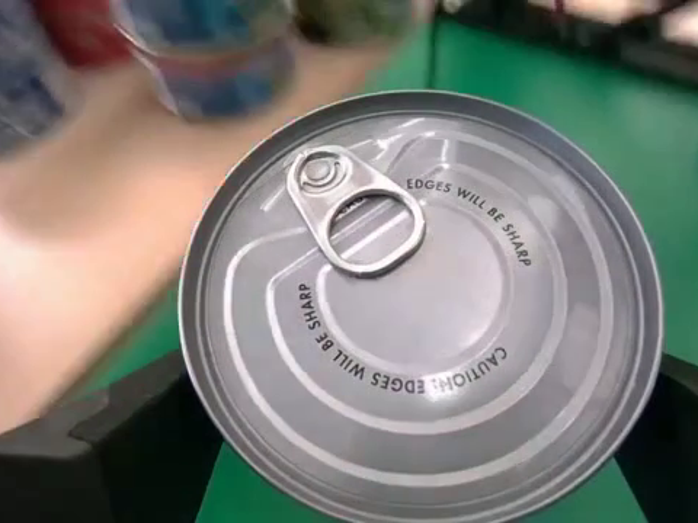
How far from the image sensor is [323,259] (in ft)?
0.272

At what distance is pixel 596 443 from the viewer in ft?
0.227

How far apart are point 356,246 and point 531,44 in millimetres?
525

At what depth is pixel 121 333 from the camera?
0.192 meters

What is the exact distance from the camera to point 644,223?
36.5 centimetres

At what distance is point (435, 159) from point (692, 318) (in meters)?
0.328

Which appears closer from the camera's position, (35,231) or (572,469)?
(572,469)

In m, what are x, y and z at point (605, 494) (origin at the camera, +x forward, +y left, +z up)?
(0.261, -0.148, -0.134)

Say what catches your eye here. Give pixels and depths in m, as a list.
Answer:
- silver tin (422,307): 0.078 m

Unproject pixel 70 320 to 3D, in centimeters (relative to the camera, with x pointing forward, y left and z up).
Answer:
(18.8, 10.9, -2.3)

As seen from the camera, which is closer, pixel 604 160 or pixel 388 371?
pixel 388 371

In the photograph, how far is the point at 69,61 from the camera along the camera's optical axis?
0.283 metres

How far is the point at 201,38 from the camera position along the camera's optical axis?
0.716ft

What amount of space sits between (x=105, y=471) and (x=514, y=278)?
6.6 cm

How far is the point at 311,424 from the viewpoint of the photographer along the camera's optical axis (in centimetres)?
7.5

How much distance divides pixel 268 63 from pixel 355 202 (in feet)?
0.610

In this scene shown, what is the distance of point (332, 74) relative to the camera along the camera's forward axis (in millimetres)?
267

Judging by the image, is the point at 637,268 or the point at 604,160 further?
the point at 604,160
